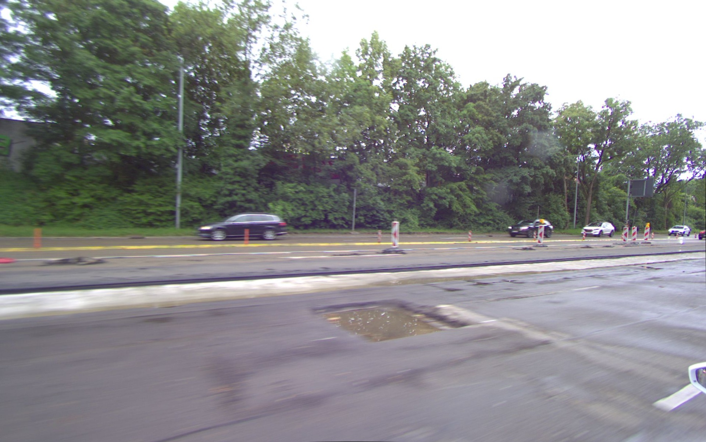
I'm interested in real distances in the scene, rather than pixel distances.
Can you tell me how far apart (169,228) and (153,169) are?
963 cm

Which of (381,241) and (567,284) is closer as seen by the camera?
(567,284)

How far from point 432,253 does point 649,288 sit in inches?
269

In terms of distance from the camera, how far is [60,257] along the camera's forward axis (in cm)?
943

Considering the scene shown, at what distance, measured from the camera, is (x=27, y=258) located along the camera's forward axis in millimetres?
9900

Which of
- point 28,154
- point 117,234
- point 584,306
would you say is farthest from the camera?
point 28,154

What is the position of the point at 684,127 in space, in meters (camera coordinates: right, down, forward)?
(48.41, -13.56, 53.26)

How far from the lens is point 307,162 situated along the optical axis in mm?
28651

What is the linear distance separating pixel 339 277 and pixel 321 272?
27.2 inches

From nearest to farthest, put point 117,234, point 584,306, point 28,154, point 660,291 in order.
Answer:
point 584,306
point 660,291
point 117,234
point 28,154

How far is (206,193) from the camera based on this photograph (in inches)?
890

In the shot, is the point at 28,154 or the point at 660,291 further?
the point at 28,154

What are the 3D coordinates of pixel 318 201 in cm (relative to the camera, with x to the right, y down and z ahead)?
(-268, -152, 2588)

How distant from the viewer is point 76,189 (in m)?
19.8

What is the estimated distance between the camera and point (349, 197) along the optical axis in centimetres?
2828

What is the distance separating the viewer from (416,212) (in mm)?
32790

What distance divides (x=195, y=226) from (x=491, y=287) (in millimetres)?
18609

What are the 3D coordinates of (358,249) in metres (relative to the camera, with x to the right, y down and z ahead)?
(0.12, 1.01, 14.84)

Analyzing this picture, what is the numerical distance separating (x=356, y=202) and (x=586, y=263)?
1689 centimetres

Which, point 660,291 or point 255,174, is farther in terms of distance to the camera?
point 255,174

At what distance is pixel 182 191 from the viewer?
22.2 metres

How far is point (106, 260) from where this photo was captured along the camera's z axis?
32.1 feet

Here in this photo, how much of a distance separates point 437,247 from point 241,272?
34.0 ft
